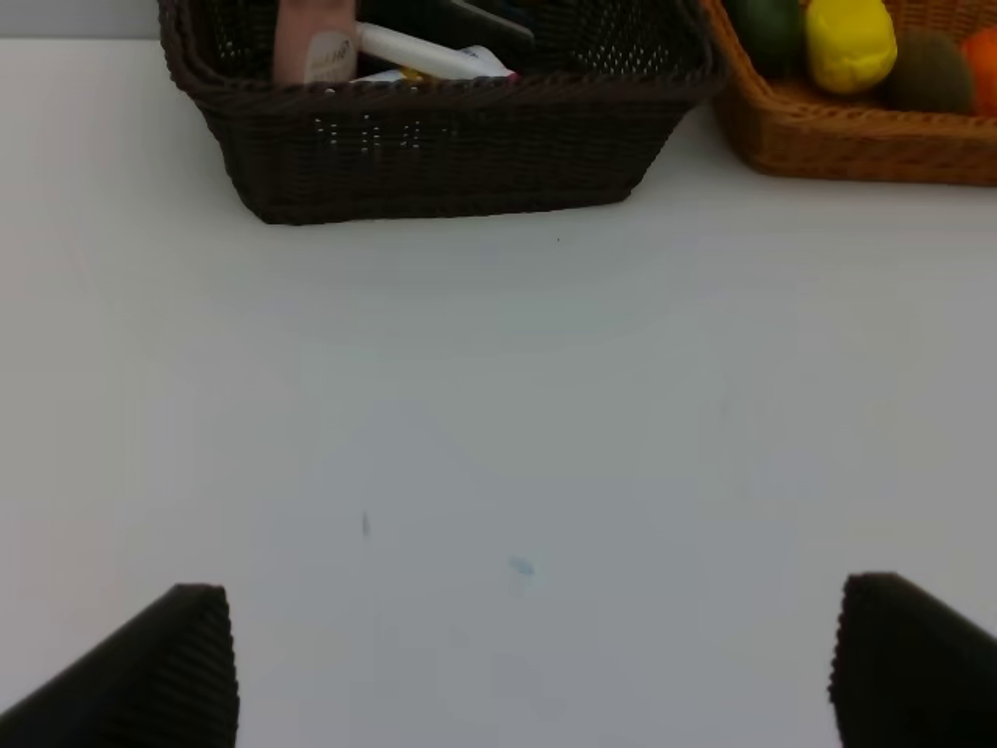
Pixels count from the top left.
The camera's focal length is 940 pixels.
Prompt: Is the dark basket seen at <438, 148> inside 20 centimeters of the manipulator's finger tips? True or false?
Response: false

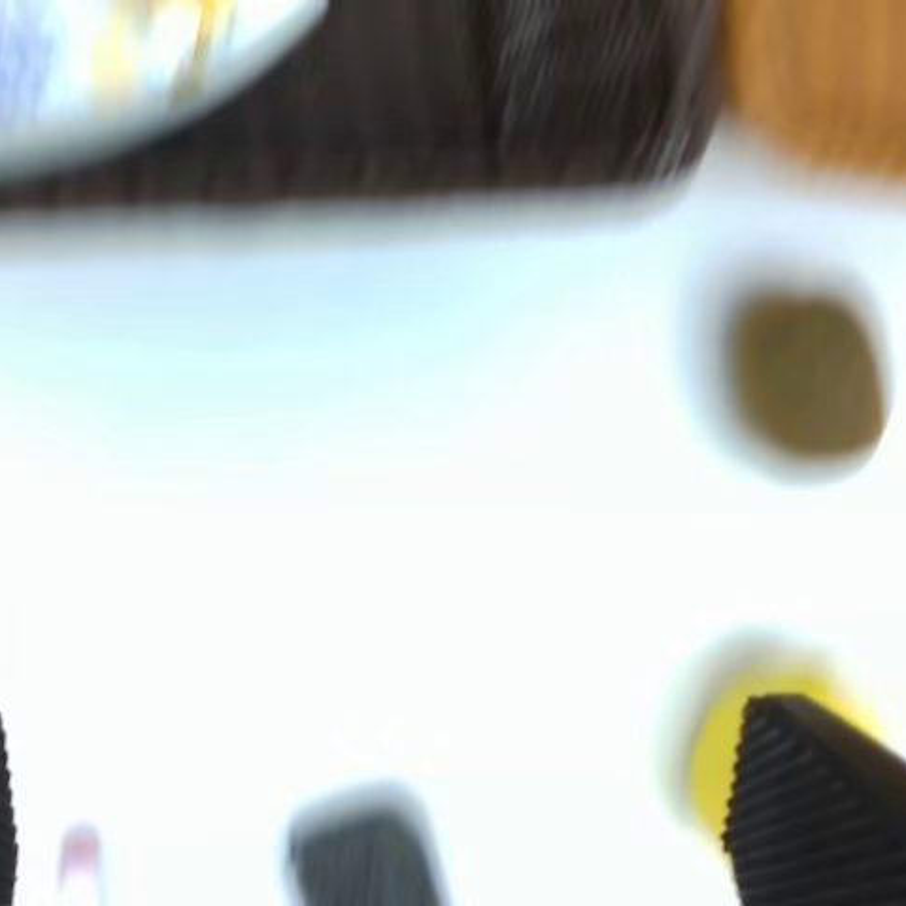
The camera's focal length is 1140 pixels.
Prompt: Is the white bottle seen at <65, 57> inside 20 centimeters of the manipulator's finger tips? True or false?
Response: false

